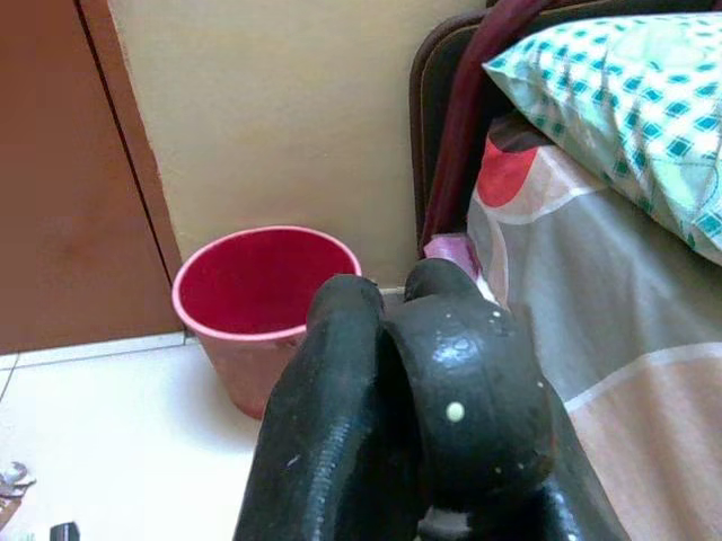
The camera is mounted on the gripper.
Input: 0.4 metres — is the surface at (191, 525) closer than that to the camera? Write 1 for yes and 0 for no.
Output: 0
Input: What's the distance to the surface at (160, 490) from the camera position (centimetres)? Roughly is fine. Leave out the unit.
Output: 77
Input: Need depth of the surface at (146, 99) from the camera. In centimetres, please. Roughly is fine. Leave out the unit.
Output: 68
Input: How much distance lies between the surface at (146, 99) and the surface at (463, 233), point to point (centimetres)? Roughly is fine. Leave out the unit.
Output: 53
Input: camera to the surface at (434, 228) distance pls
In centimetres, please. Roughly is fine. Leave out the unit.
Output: 79
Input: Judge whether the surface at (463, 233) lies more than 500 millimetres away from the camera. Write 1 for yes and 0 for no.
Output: 1
